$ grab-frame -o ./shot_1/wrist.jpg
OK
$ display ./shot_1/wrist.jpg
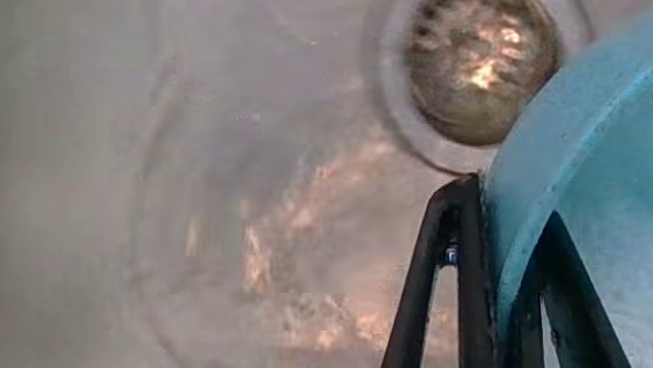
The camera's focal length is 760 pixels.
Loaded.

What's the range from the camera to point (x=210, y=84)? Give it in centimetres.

Depth: 33.5cm.

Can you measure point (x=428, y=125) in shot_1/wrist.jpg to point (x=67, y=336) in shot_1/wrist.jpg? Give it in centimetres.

Best guess: 17.9cm.

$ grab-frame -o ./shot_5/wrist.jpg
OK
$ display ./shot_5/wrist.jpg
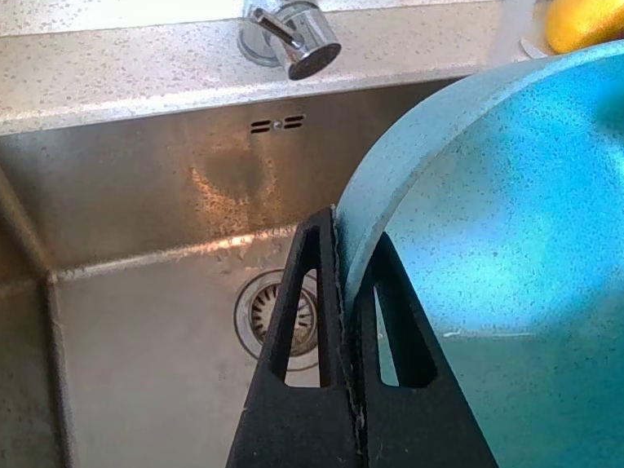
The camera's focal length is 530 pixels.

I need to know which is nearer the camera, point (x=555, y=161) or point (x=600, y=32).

Point (x=555, y=161) is the nearer one.

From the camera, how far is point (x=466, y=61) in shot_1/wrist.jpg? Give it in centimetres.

Looks like 34.3cm.

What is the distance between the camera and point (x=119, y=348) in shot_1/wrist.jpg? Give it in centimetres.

Somewhere near 32.9cm.

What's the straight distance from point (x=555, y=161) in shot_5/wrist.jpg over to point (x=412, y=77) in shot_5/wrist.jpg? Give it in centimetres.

Roughly 34.3cm.

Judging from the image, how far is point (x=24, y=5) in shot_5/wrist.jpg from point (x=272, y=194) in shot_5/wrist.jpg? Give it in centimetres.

roughly 26.2cm

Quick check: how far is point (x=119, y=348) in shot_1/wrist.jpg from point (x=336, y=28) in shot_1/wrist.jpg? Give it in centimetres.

16.5cm or so.

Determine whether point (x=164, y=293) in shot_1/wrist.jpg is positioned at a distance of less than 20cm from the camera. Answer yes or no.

no

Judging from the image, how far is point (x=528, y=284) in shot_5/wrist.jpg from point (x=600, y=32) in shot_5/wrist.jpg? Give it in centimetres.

Roughly 44.3cm in a straight line.

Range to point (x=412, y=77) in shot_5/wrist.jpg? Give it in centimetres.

47.8cm from the camera.

